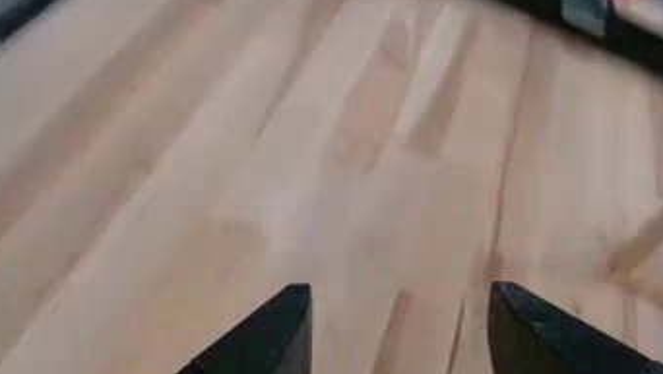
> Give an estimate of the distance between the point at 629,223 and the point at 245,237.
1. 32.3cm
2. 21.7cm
1
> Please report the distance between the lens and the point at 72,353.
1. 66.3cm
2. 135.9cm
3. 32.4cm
3
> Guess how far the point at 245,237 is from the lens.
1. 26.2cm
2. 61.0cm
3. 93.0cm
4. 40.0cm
4
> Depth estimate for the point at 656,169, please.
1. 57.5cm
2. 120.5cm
1
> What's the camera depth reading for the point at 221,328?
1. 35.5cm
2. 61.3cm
1
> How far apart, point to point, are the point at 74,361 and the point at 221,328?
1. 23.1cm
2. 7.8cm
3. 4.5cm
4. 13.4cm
2
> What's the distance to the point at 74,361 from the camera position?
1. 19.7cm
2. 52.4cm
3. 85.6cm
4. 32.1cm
4
